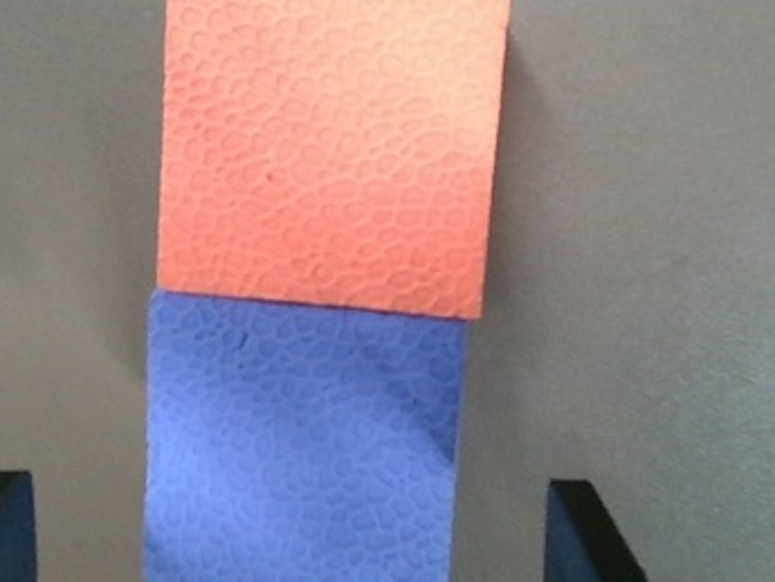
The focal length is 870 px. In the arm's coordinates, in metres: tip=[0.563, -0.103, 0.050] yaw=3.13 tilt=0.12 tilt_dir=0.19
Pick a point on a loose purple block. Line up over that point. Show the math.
Loose purple block: pixel (304, 459)
Spot straight below the gripper: (291, 523)
Offset right in the image ≈ 0.003 m
Offset up in the image ≈ 0.013 m
Image right, in the arm's axes = (cos(yaw), sin(yaw)) = (cos(3.13), sin(3.13)) = (-1.000, 0.012)
Image up, in the arm's axes = (-sin(yaw), cos(yaw)) = (-0.012, -1.000)
Move = offset right * image right + offset up * image up = 0.003 * (-1.000, 0.012) + 0.013 * (-0.012, -1.000) = (-0.003, -0.013) m
Goal = tip + move = (0.563, -0.103) + (-0.003, -0.013) = (0.560, -0.116) m
Length of the move = sqrt((-0.003)^2 + (-0.013)^2) = 0.013 m
Lined up to begin with (within 0.02 m)? 0.013 < 0.02, so yes
